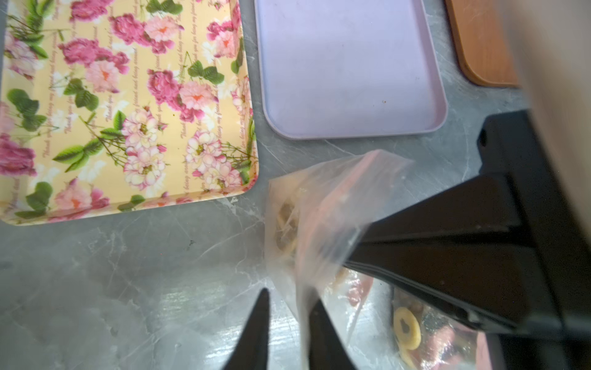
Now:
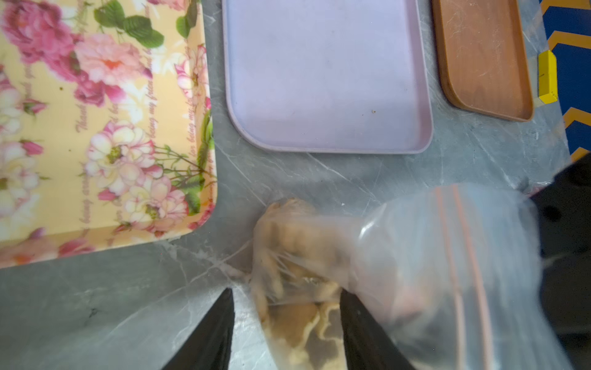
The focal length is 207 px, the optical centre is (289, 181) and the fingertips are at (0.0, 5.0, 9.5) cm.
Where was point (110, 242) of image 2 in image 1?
[200, 197]
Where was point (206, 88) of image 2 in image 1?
[250, 102]
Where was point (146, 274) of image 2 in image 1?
[219, 222]
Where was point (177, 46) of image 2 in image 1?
[232, 80]
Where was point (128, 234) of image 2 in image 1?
[208, 194]
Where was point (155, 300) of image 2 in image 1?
[224, 239]
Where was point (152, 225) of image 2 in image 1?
[221, 190]
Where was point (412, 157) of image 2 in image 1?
[429, 137]
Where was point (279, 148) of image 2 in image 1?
[301, 137]
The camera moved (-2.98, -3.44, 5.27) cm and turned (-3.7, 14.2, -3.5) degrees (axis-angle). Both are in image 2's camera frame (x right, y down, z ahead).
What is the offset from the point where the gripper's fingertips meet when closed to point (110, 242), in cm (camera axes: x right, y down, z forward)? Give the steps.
Same point in image 1: (200, 197)
Lens distortion: small
Corrected for the turn = (200, 197) rotated by (3.7, -14.2, 3.5) degrees = (130, 177)
Disparity in y = 177 - 242 = -65 px
Pixels from centre = 177 - 181 = -4 px
Depth = (focal length * move down - pixels from centre * move ahead) / disparity = (207 * (-3.44) - (-4) * 5.27) / (-65) = (-712.08 - (-21.08)) / (-65) = -691 / (-65) = 10.6 cm
Right of the camera ~ -9.2 cm
Down from the camera ~ 2.9 cm
Offset = (right, down, depth) - fingertips = (-9.2, 2.9, 10.6) - (0.0, 5.0, 9.5) = (-9.2, -2.1, 1.1) cm
If I closed now, would that point be between the fingertips? no
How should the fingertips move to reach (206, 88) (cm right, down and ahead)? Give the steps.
Same point in image 1: (250, 102)
Lens distortion: small, but non-square pixels can throw off triangulation
Depth ~ 13.5 cm
Right of the camera ~ -5.4 cm
Down from the camera ~ -5.7 cm
Offset = (right, down, depth) - fingertips = (-5.4, -5.7, 13.5) - (0.0, 5.0, 9.5) = (-5.4, -10.7, 4.0) cm
If I closed now, would that point be between the fingertips? no
